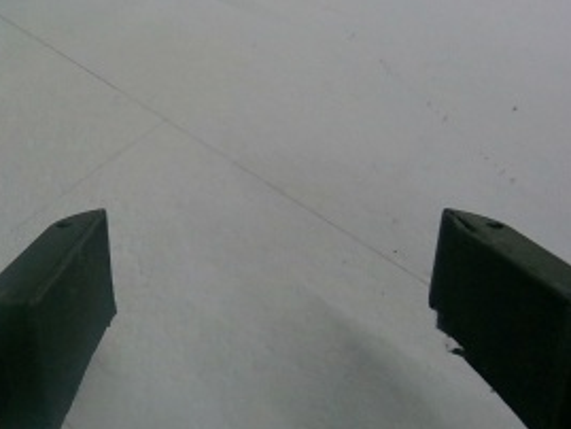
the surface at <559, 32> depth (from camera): 0.23 metres
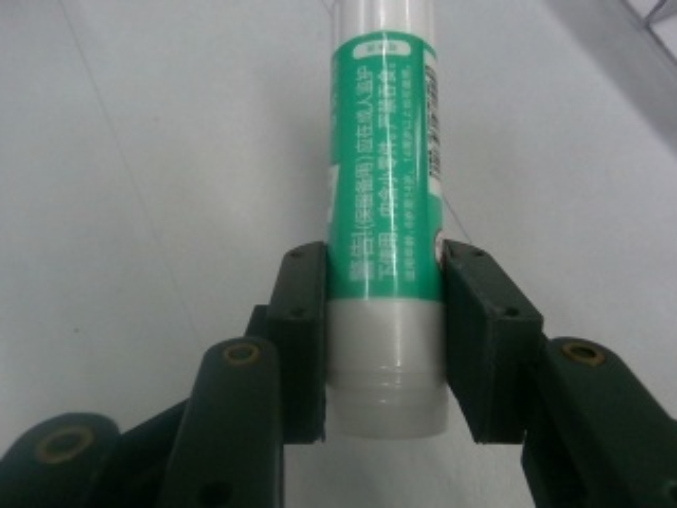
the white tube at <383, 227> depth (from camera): 0.08 metres
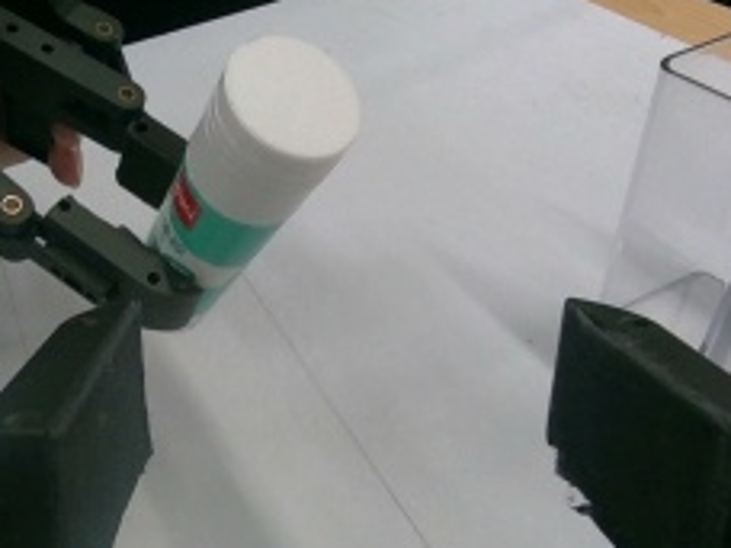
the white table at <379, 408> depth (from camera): 0.24 metres
